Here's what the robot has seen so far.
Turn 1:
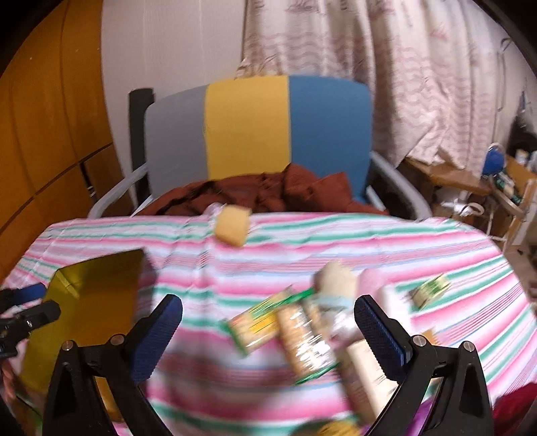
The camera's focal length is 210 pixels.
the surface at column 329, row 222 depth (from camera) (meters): 0.407
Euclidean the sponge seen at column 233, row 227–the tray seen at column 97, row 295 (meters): 0.305
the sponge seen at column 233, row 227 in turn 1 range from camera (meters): 0.367
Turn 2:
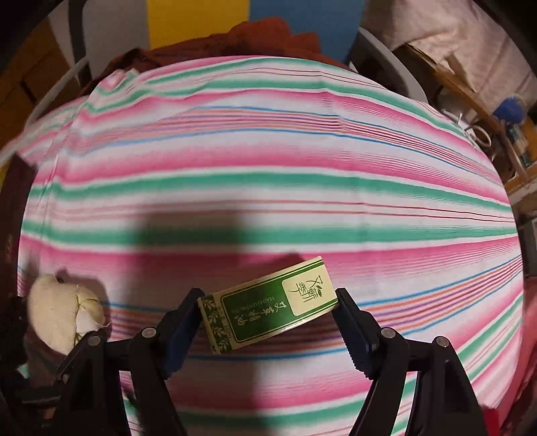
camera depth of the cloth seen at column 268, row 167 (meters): 0.158
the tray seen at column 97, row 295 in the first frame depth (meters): 0.283
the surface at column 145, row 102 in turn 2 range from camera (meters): 0.169
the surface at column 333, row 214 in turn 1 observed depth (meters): 0.422
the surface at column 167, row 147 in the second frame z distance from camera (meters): 0.157
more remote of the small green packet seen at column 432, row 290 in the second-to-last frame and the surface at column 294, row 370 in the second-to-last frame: small green packet seen at column 432, row 290 in the second-to-last frame
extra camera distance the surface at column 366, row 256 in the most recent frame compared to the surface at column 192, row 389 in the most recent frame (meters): 0.039
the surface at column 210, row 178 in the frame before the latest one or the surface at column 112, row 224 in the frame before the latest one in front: surface at column 112, row 224 in the frame before the latest one
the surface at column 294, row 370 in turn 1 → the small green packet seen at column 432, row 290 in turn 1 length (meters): 0.237
